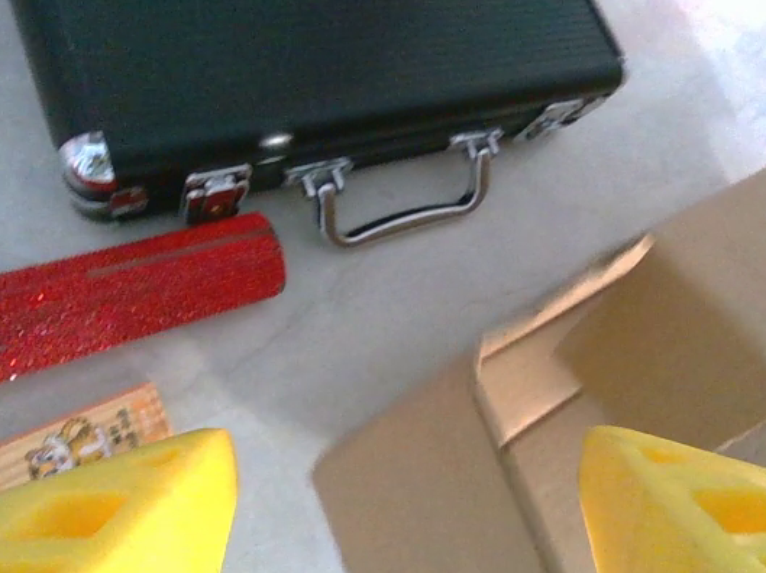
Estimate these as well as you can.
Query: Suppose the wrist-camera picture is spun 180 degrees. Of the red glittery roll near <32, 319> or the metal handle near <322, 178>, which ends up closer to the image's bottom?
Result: The metal handle.
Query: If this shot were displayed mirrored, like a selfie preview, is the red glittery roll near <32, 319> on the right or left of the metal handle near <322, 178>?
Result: Right.
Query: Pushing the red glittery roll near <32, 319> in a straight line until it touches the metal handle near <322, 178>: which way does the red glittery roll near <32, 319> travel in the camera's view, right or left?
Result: Right.
